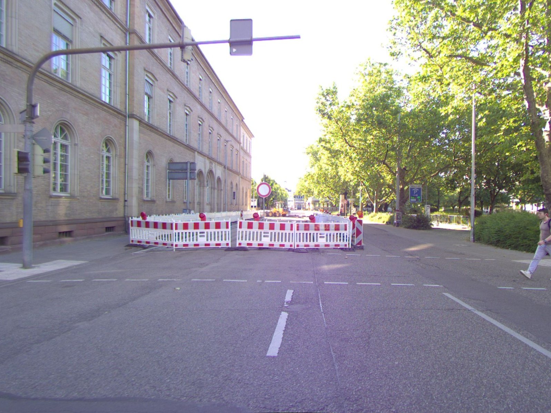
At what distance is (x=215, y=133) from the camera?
35.3 metres

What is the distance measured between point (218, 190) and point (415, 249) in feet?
89.4

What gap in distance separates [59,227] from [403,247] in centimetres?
1332

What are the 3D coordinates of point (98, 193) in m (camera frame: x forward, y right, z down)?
(15.76, -7.94, -0.57)

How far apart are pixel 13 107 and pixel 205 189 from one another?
2238 cm

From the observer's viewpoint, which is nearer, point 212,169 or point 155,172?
point 155,172

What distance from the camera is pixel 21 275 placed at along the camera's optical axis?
788cm

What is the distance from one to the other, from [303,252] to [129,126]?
12.1 m

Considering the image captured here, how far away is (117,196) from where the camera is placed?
17.4 meters

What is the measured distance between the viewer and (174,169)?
861 inches

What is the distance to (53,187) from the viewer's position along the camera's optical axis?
13.5 meters

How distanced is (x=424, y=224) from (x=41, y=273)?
26531 millimetres

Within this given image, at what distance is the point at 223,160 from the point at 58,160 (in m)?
26.3

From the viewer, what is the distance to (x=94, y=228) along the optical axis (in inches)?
606

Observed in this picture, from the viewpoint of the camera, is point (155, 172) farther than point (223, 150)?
No

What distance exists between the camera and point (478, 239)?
16352mm

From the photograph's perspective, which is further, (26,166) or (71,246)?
(71,246)

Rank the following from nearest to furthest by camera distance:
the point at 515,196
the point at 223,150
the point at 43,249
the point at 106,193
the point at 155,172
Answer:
the point at 43,249, the point at 106,193, the point at 155,172, the point at 223,150, the point at 515,196

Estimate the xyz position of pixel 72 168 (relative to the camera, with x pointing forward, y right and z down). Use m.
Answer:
(14.16, -8.13, -1.48)

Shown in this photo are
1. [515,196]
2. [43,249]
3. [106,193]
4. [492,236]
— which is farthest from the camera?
[515,196]

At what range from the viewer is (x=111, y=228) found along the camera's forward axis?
16811 millimetres

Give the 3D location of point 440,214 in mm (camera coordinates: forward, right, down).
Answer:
(38103, 19115, 876)

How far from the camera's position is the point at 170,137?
2336 centimetres
